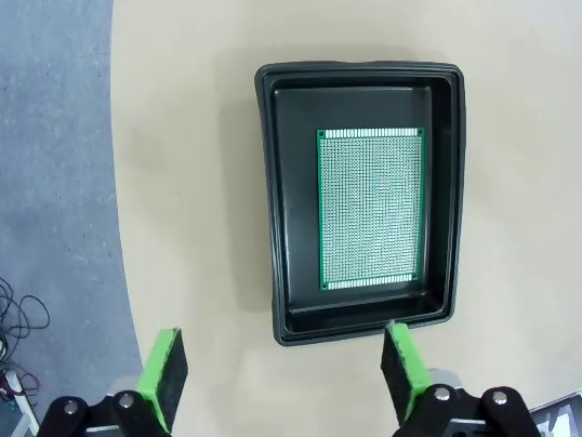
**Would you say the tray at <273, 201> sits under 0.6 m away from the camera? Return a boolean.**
true

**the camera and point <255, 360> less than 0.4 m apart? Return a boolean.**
true

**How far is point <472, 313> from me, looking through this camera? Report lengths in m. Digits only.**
0.324

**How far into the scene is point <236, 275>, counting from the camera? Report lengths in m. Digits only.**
0.287

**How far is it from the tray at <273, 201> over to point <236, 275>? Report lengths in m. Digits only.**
0.076

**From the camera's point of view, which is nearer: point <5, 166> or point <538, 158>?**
point <538, 158>

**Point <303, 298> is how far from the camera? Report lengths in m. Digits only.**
0.296

